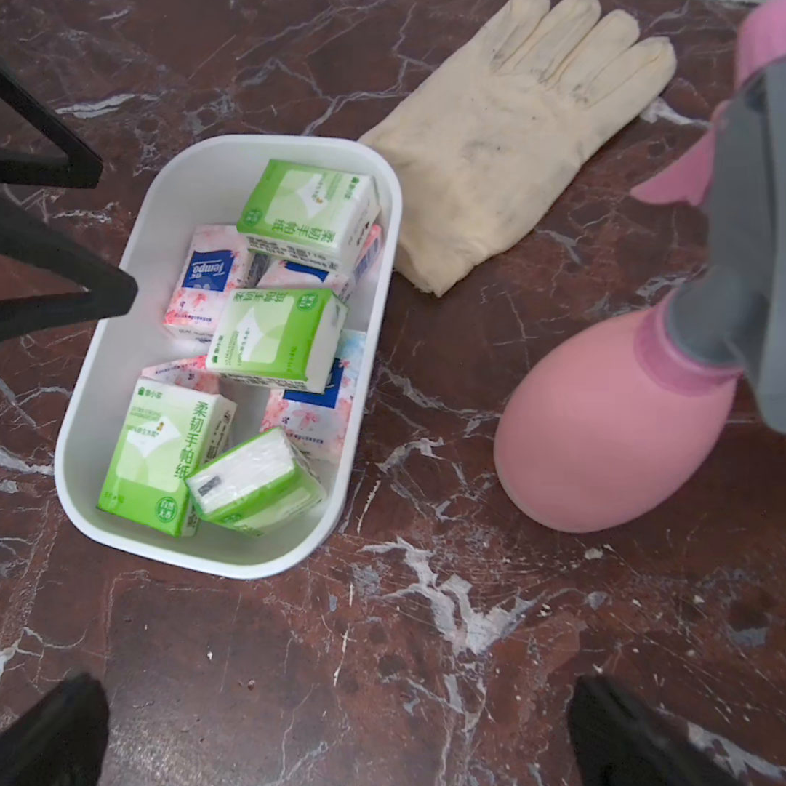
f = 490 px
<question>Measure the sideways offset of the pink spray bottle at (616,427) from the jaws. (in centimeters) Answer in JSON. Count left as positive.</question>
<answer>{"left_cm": -10.1}</answer>
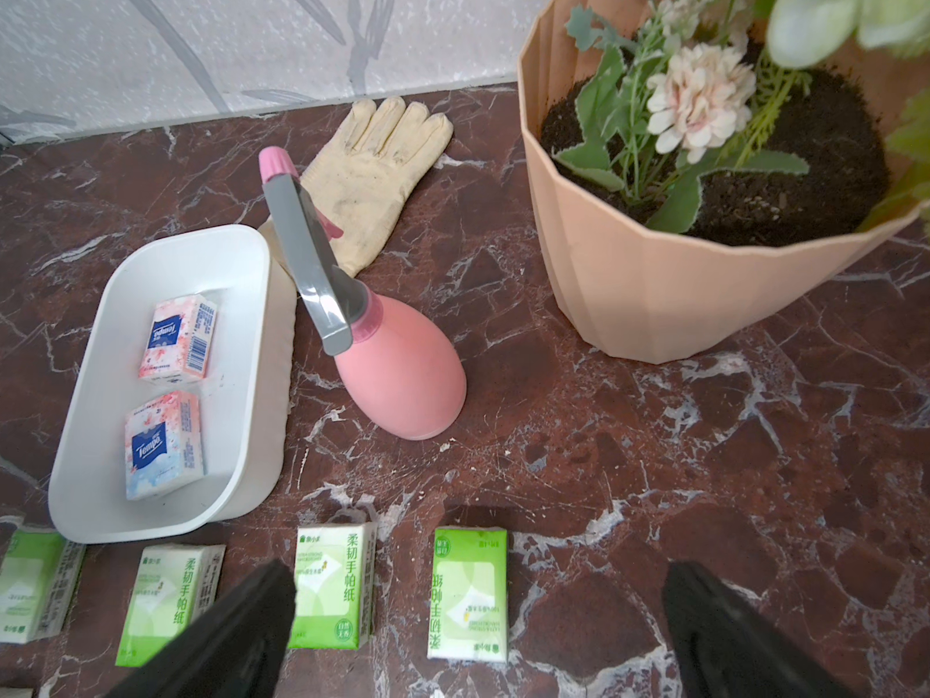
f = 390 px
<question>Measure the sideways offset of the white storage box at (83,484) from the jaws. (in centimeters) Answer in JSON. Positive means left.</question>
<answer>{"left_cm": 32.0}</answer>
